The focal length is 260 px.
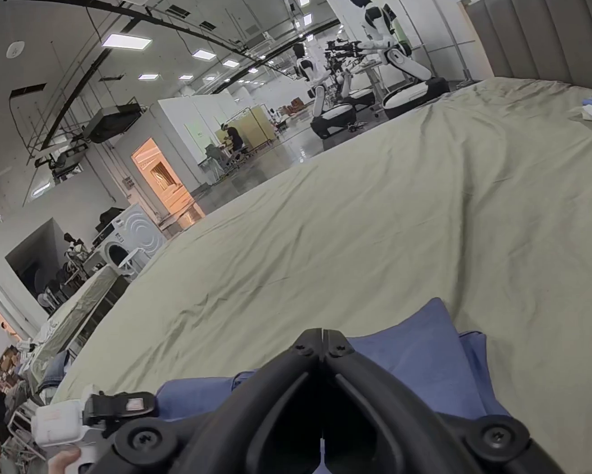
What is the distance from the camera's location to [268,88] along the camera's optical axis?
742.0 centimetres

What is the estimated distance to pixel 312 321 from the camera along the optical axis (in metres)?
0.315

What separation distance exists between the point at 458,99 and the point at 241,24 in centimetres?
923.4

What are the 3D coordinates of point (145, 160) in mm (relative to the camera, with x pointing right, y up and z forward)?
(-4863, 2366, 7087)

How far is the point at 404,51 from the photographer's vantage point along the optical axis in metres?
1.942

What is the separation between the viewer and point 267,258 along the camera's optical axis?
52.0 cm

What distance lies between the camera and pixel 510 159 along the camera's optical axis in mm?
320

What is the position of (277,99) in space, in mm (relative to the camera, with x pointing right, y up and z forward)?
(-652, 4422, 7504)

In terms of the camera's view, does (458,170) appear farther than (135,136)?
No

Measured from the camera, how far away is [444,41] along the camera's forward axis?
2349 millimetres

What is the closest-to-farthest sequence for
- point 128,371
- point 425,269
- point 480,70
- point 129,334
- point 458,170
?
point 425,269 → point 458,170 → point 128,371 → point 129,334 → point 480,70

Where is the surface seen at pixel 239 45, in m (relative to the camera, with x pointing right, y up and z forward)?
(-2.120, 6.602, 7.172)

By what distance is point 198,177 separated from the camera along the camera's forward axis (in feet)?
23.863

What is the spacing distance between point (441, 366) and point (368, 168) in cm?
55.0

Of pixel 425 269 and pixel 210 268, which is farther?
pixel 210 268

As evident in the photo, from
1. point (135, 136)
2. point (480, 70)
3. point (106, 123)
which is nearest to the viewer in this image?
point (480, 70)

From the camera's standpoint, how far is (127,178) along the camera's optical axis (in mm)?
6944

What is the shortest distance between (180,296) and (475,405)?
651 mm

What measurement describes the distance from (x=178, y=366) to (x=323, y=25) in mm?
9417

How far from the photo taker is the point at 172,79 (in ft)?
23.442

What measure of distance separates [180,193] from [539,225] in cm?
855.4

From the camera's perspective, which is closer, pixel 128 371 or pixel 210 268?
pixel 128 371

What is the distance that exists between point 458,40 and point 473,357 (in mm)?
3592
